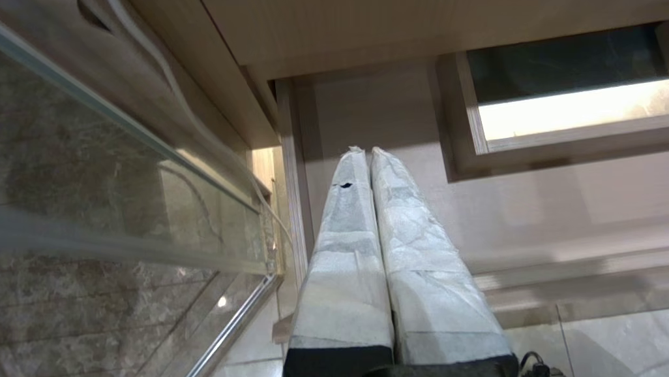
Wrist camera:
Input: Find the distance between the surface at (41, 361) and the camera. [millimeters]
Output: I'd estimate 853 millimeters.
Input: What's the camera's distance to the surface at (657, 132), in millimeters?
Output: The camera is 605 millimeters from the surface at (657, 132).
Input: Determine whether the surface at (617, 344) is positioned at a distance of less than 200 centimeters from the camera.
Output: Yes
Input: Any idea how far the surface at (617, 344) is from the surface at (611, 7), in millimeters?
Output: About 685 millimeters, straight-line.
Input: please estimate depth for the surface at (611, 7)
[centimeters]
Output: 49.1 centimeters.
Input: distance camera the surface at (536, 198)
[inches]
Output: I'd say 26.7 inches.
